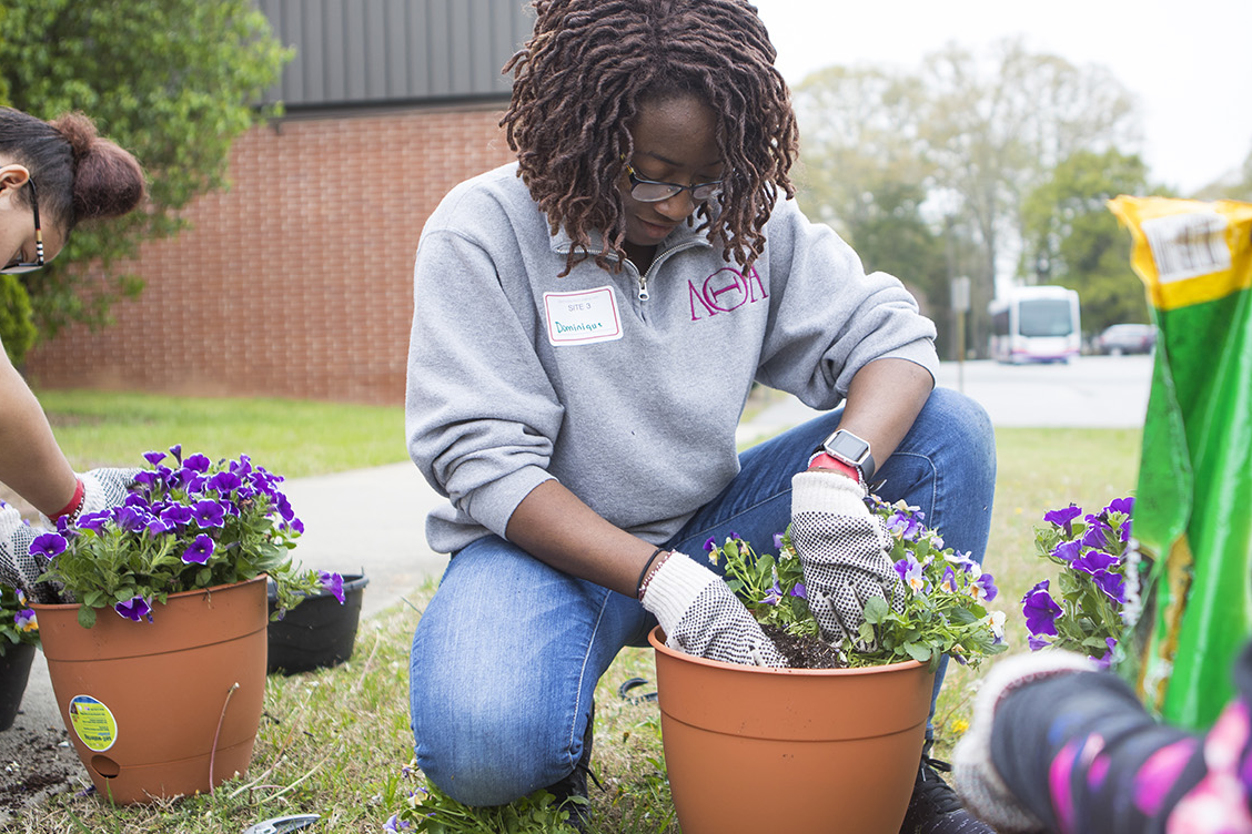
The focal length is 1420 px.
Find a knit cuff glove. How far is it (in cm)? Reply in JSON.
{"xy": [840, 551], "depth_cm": 151.8}
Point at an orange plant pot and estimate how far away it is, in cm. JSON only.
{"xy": [788, 764], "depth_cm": 143.1}
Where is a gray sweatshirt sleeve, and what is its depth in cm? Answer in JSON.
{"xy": [474, 385], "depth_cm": 163.5}
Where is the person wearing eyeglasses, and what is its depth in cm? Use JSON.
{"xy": [654, 385], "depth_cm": 171.1}
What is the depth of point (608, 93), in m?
1.60
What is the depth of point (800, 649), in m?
1.56
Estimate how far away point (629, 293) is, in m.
1.73
